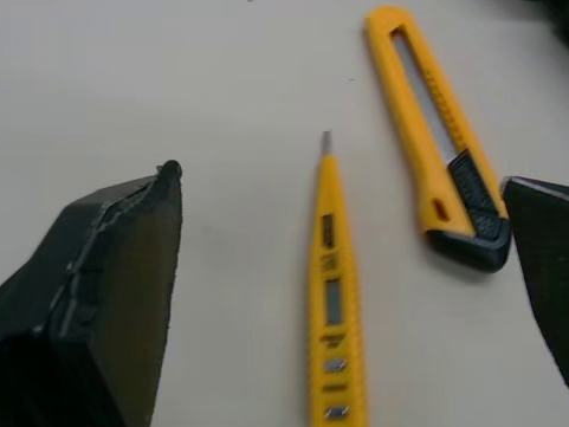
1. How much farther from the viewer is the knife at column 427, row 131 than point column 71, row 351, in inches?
6.0 in more distance.
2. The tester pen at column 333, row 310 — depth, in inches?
Roughly 6.5 in.
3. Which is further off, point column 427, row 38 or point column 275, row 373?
Point column 427, row 38, by depth.
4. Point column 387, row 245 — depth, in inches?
Point column 387, row 245 sits about 7.4 in away.
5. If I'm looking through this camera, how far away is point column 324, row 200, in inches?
Somewhere near 7.5 in.
